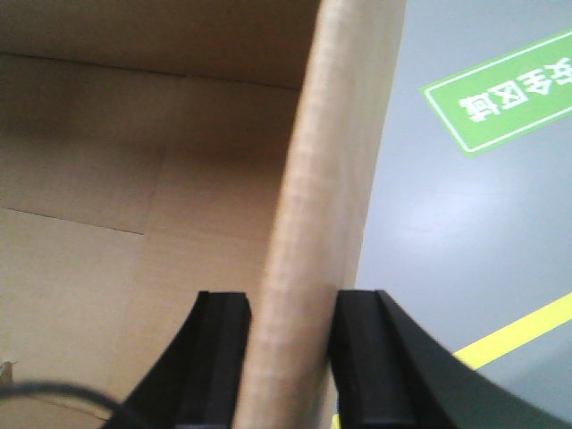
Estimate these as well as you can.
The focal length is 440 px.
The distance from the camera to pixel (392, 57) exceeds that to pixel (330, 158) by 12.0 cm.
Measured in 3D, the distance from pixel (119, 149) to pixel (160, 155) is 3.2 cm.
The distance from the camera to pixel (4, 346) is 32.2 cm.
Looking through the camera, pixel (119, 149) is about 34.9 cm away.
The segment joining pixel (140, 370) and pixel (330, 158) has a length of 28.3 cm.
